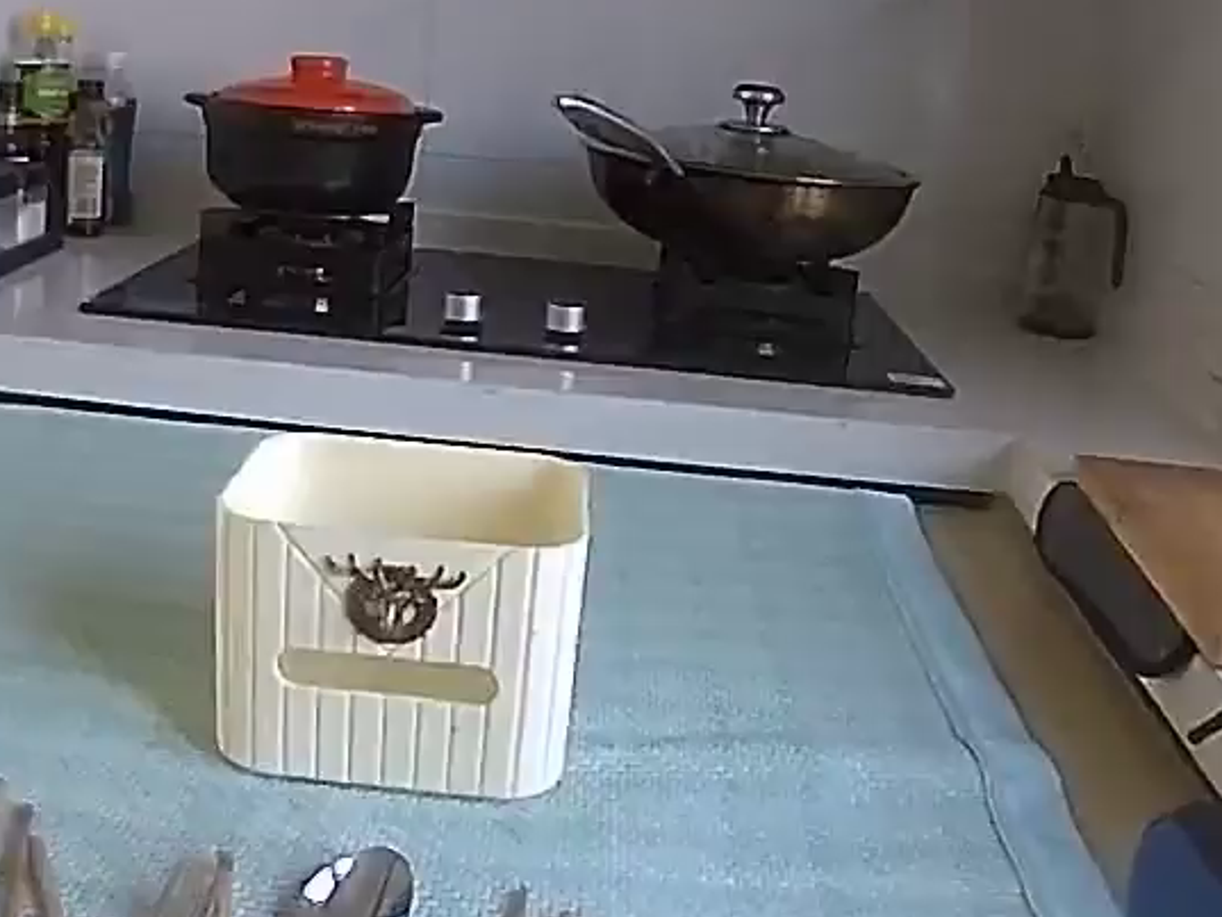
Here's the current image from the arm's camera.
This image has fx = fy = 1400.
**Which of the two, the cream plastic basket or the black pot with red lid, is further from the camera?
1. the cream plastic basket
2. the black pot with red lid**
2

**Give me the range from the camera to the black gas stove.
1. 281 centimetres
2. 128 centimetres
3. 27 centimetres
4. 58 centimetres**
2

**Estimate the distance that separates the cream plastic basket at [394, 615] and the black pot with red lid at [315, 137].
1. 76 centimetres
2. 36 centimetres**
1

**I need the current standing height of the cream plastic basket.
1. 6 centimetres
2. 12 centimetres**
2

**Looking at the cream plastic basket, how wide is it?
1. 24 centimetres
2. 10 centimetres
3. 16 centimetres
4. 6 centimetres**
3

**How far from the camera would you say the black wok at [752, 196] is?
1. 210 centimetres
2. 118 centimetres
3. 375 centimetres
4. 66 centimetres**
2

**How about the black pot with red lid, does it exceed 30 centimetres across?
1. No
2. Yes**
1

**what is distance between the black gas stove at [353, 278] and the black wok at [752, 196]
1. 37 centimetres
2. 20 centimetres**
1

